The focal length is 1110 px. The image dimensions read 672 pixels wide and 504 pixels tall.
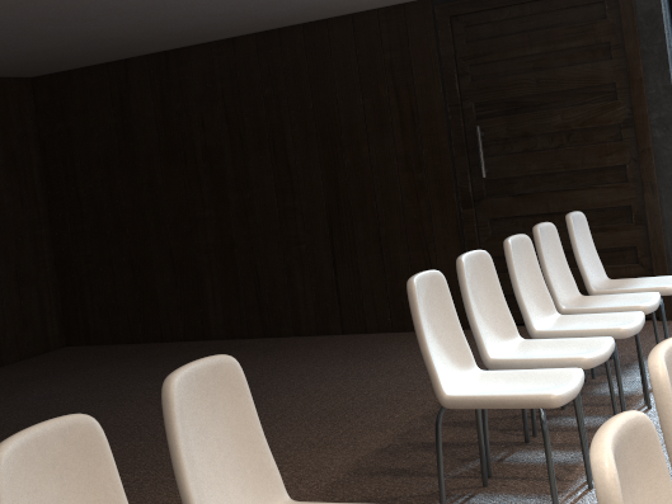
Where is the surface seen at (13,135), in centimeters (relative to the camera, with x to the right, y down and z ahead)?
(-283, -102, 957)

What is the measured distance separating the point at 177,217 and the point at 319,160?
4.72ft

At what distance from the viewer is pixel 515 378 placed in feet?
14.1

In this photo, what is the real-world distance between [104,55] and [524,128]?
11.3 ft

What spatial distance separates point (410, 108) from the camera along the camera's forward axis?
27.2 feet

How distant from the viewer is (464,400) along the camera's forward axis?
159 inches

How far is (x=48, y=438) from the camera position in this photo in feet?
7.63

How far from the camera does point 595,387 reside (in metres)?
6.02

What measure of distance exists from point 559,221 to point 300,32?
2.46m

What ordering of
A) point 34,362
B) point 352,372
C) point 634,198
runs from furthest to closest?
point 34,362
point 634,198
point 352,372

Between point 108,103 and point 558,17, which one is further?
point 108,103

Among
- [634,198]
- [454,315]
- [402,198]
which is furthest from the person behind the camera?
[402,198]

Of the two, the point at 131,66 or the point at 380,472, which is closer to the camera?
the point at 380,472

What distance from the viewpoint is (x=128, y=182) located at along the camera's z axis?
950 centimetres

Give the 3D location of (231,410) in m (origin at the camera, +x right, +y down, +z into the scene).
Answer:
(-0.28, 0.42, 2.97)

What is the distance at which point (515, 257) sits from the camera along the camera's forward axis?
537 centimetres

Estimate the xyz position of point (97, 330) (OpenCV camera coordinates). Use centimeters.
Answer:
(-213, 70, 986)

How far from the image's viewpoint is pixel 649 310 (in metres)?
5.59

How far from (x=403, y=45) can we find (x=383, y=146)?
779 millimetres

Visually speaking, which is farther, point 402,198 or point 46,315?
point 46,315

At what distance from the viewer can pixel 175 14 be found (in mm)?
7251

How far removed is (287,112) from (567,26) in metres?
2.27

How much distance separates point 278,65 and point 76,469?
261 inches
